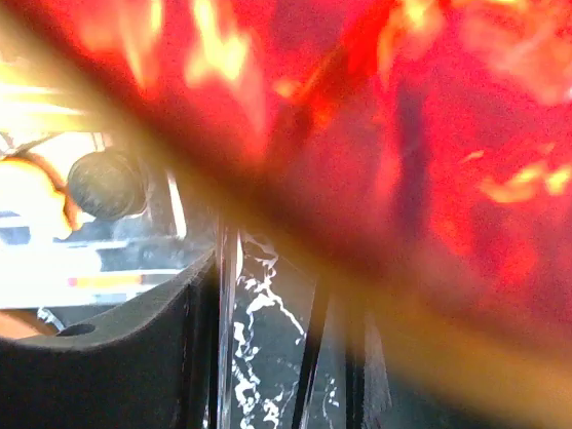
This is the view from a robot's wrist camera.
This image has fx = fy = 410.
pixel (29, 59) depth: 220 mm
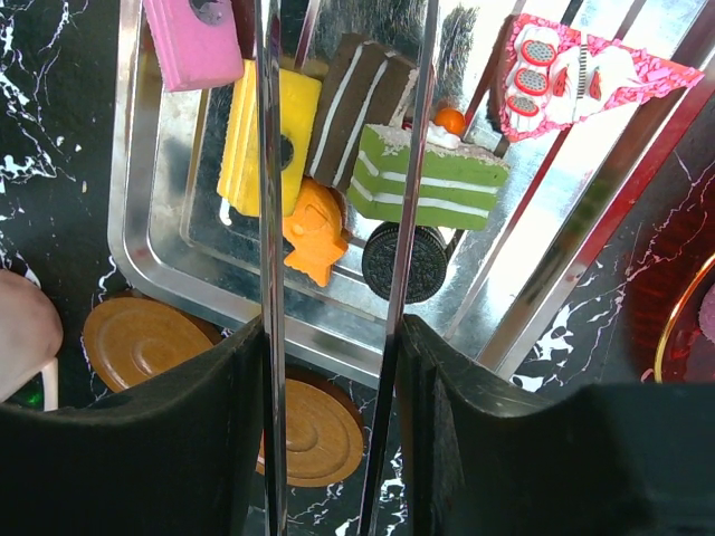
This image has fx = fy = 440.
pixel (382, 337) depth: 276 mm
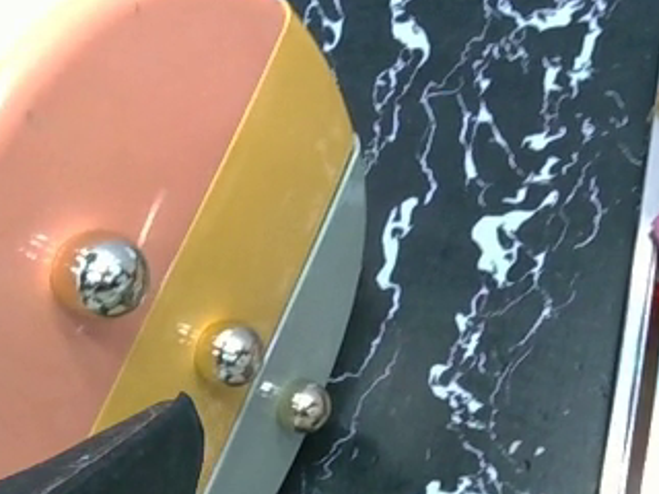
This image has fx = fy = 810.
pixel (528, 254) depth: 402 mm
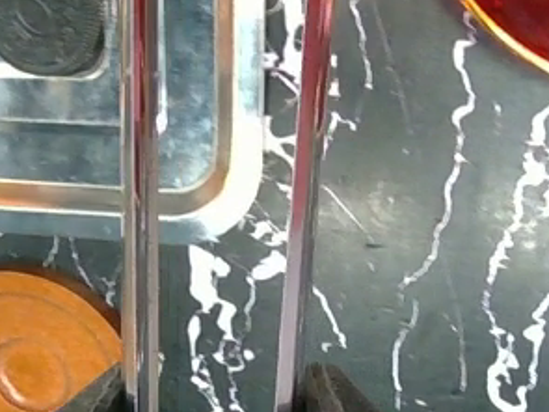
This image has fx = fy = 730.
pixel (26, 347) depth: 333 mm
